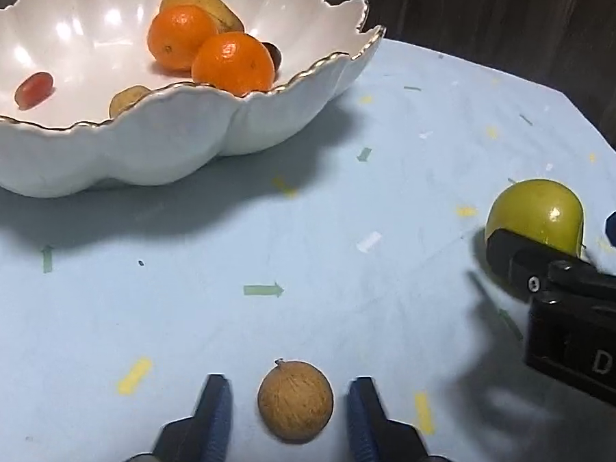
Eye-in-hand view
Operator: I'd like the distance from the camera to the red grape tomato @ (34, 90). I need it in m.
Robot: 0.206 meters
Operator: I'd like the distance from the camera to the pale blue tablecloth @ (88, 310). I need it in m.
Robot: 0.140 meters
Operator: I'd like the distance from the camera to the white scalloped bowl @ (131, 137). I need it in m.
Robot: 0.119 meters
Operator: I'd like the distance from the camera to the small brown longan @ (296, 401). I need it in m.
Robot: 0.110 meters
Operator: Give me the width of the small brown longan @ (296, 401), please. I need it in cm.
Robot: 2.2 centimeters
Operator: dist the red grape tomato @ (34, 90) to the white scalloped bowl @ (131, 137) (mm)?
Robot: 157 millimeters
